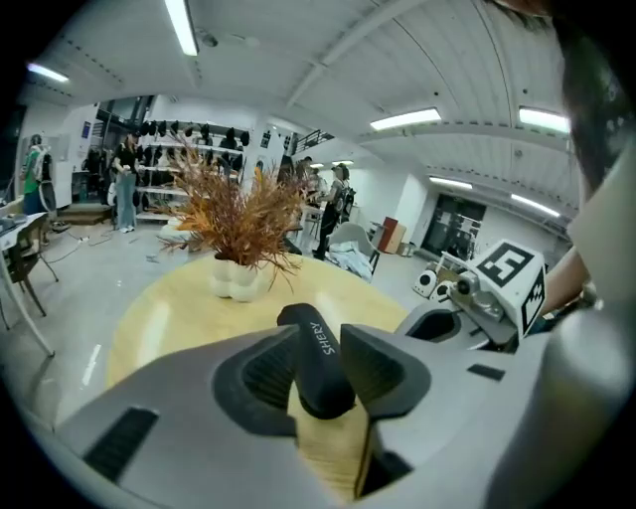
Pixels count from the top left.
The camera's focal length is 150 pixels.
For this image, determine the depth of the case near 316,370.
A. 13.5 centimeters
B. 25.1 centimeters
A
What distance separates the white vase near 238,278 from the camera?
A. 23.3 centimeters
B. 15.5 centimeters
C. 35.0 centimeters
A
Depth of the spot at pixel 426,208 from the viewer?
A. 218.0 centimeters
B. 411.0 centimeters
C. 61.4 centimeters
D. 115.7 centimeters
B
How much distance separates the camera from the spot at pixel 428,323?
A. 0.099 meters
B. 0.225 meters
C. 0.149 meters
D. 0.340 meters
C
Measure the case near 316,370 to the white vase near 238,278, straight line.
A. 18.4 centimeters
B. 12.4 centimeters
A
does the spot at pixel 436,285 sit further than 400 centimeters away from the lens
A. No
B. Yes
A
